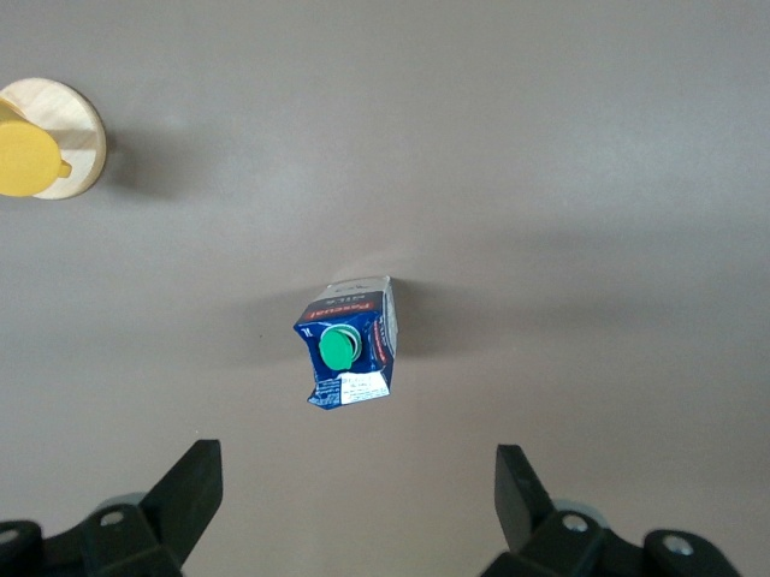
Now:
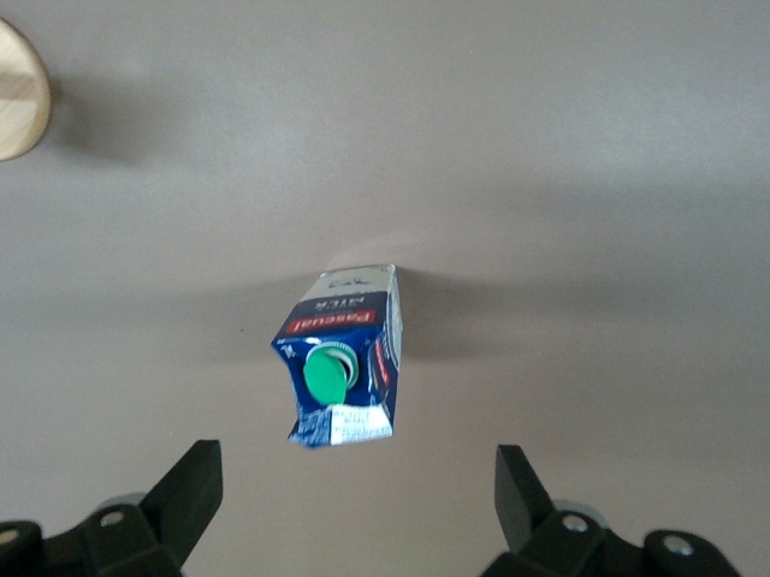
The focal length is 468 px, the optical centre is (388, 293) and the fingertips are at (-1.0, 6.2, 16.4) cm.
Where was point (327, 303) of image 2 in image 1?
[335, 300]
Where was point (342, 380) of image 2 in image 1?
[349, 350]
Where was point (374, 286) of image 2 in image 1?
[373, 288]
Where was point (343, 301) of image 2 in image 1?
[348, 298]
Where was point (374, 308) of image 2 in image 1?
[373, 300]
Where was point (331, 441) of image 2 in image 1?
[341, 402]
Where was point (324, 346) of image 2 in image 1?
[334, 327]
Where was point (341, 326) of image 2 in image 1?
[347, 312]
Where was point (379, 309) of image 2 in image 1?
[377, 301]
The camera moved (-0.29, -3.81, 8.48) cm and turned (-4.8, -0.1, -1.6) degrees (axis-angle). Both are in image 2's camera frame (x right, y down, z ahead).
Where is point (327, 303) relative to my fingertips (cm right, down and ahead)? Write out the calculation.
In image 1: (335, 300)
Lens distortion: small
Corrected for the turn = (335, 300) rotated by (4.8, 0.1, 1.6) degrees = (336, 259)
Shift in y = 259 - 303 = -44 px
Pixels from centre = 259 - 293 = -34 px
Depth = (focal length * move down - pixels from centre * move ahead) / shift = (468 * (-3.81) - (-34) * 8.48) / (-44) = (-1783.08 - (-288.32)) / (-44) = -1494.76 / (-44) = 34.0 cm
Right of the camera = (x - centre x) * depth / focal length = (327 - 388) * 34.0 / 468 = -4.4 cm
Down from the camera = (y - centre y) * depth / focal length = (303 - 293) * 34.0 / 468 = 0.7 cm
Offset = (right, down, depth) - fingertips = (-4.4, 0.7, 34.0) - (-1.0, 6.2, 16.4) = (-3.4, -5.5, 17.6) cm
Between the fingers? no
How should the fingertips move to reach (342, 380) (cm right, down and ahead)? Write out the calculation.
In image 1: (349, 350)
Lens distortion: small
Corrected for the turn = (349, 350) rotated by (4.8, 0.1, 1.6) degrees = (349, 309)
Shift in y = 309 - 380 = -71 px
Pixels from centre = 309 - 293 = 16 px
Depth = (focal length * move down - pixels from centre * move ahead) / shift = (468 * (-3.81) - 16 * 8.48) / (-71) = (-1783.08 - 135.68) / (-71) = -1918.76 / (-71) = 27.0 cm
Right of the camera = (x - centre x) * depth / focal length = (342 - 388) * 27.0 / 468 = -2.7 cm
Down from the camera = (y - centre y) * depth / focal length = (380 - 293) * 27.0 / 468 = 5.0 cm
Offset = (right, down, depth) - fingertips = (-2.7, 5.0, 27.0) - (-1.0, 6.2, 16.4) = (-1.7, -1.2, 10.6) cm
Between the fingers? no
